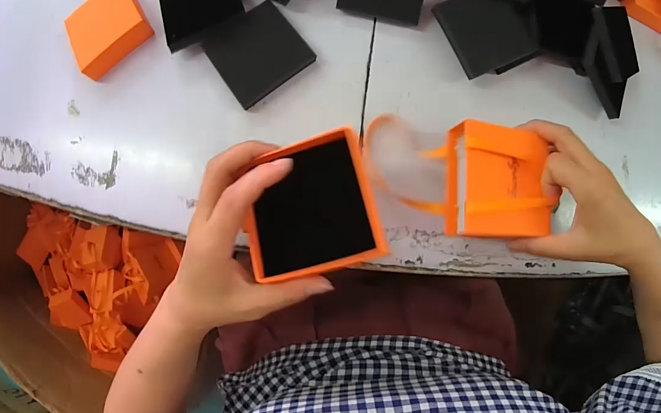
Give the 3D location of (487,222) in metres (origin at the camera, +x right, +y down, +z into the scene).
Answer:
(0.124, 0.015, 0.279)

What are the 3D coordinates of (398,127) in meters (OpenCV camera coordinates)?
(0.062, -0.072, 0.329)

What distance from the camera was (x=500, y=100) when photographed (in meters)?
0.340

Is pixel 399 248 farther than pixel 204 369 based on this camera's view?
No

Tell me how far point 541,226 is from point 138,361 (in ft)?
1.201

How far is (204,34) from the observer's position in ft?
1.054

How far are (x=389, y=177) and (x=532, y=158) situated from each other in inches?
5.03

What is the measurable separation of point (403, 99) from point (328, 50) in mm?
88

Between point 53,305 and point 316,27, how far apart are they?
3.039ft

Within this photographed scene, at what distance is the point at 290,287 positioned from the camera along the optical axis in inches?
9.92

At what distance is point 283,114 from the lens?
0.341 m

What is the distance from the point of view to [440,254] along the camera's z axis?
337 mm

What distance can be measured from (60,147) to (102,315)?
1.583ft

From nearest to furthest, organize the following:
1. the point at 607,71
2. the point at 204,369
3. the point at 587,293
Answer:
1. the point at 607,71
2. the point at 587,293
3. the point at 204,369

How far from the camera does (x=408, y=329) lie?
1.241 feet

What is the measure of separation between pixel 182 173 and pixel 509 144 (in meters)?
0.295

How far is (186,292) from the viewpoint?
0.863ft

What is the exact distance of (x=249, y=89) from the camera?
1.074 feet

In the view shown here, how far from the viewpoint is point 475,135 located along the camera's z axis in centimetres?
27.9

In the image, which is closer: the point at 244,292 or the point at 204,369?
the point at 244,292

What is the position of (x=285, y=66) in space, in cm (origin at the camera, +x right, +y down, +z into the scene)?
(-4.3, -12.7, 32.4)

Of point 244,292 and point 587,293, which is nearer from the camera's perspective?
point 244,292

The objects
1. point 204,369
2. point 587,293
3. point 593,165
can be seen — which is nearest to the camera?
point 593,165
